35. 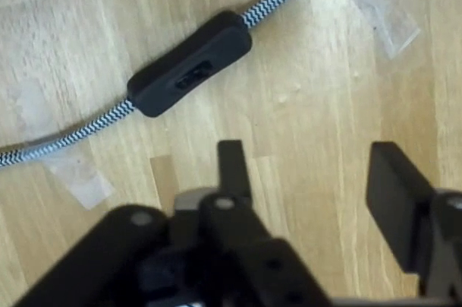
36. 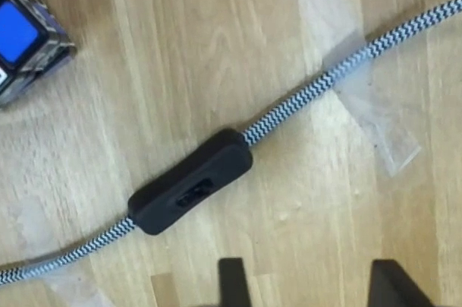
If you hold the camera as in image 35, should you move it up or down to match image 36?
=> Up
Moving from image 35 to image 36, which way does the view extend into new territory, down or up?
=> Up
